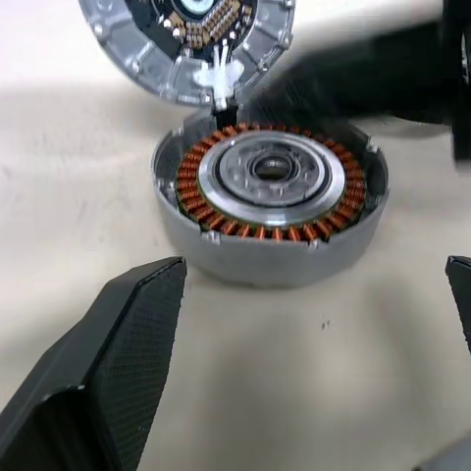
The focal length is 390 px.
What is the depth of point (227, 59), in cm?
15.5
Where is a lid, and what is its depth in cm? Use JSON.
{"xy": [194, 53], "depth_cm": 15.1}
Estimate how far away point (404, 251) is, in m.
0.150
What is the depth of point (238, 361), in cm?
11.6
